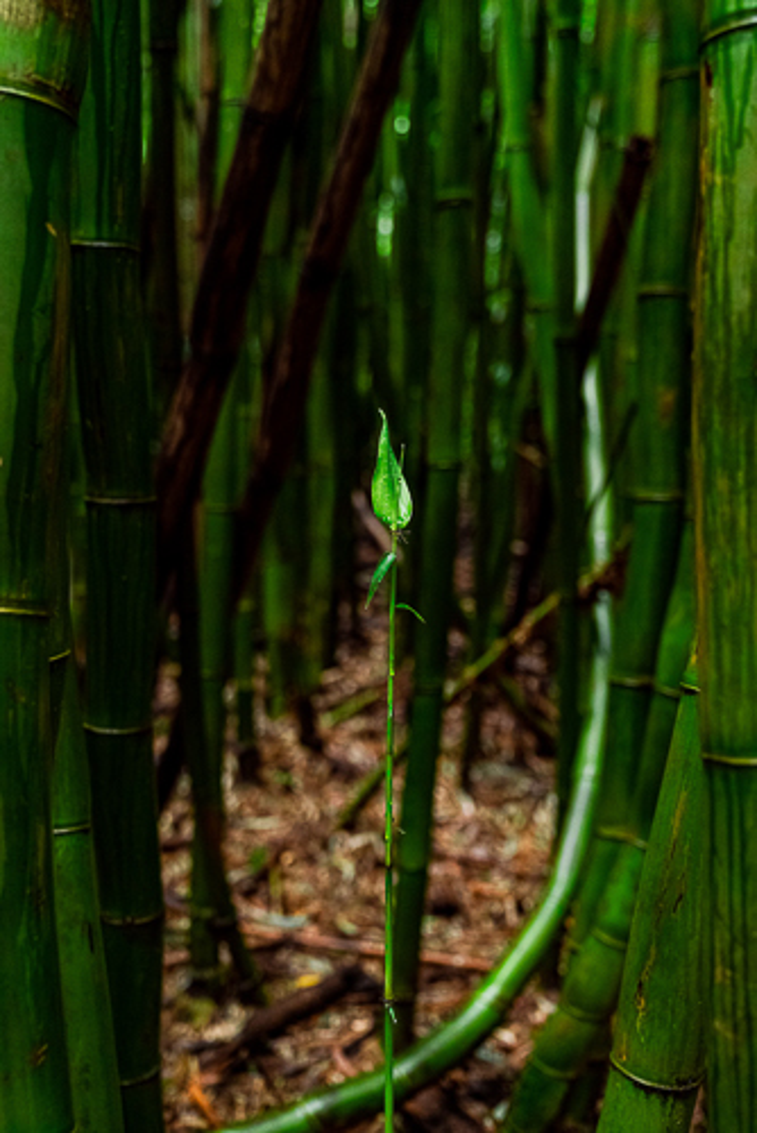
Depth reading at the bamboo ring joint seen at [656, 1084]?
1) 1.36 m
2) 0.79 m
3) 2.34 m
1) 1.36 m
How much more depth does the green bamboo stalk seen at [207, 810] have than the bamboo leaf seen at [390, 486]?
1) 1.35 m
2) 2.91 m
1) 1.35 m
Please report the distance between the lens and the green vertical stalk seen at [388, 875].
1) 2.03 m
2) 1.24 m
2) 1.24 m
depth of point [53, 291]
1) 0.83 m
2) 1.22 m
2) 1.22 m
